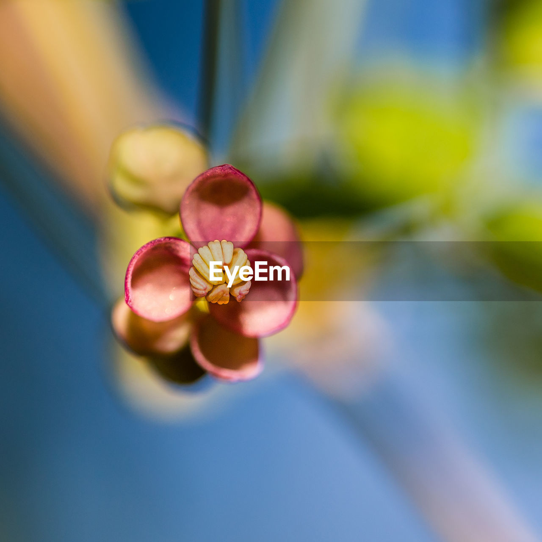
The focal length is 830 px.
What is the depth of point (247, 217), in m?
0.052
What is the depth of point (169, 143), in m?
0.059
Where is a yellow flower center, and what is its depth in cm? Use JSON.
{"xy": [218, 272], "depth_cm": 5.0}
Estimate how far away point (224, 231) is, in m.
0.053
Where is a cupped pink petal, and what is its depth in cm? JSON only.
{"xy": [261, 301], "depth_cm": 5.2}
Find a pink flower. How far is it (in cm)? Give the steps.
Position in the image: (187, 278)
Opposite edges: (168, 354), (257, 192)
Size in pixels = sqrt((257 - 168)^2 + (354 - 192)^2) = 185 px
Actual size ≈ 1.2 cm
Distance = focal length * actual size / size in pixels = 830 * 1.2 / 185 = 5.4 cm
